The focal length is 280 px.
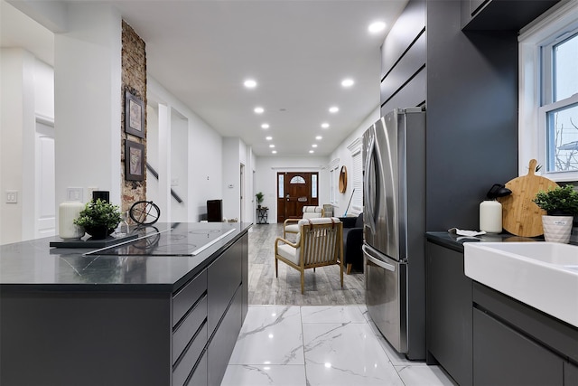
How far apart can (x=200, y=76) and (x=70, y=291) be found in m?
3.31

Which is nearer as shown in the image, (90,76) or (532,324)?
(532,324)

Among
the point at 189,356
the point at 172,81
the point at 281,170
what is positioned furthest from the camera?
the point at 281,170

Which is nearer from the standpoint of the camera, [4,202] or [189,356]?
[189,356]

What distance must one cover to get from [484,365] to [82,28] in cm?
345

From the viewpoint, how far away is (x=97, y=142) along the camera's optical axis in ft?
7.19

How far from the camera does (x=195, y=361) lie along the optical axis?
1.13 metres

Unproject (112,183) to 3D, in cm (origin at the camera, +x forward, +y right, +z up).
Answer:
(221, -140, 8)

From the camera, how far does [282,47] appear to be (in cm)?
283

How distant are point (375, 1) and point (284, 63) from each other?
1.27 meters

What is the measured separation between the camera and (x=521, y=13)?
167 cm

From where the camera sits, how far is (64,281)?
0.87 metres

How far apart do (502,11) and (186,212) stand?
465cm

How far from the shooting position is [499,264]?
1.16m

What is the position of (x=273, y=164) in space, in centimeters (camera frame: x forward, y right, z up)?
(1116, -63, 112)

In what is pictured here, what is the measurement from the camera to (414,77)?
2076mm

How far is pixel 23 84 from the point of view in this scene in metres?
2.89

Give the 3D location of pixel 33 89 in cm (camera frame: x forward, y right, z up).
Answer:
(300, -275, 112)

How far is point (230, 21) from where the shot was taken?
7.87 feet

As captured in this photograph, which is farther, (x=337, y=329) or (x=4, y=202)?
(x=4, y=202)

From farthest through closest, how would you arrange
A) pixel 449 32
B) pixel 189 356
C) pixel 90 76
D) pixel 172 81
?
1. pixel 172 81
2. pixel 90 76
3. pixel 449 32
4. pixel 189 356

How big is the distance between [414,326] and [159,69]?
3.73 m

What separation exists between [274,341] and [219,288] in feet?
3.08
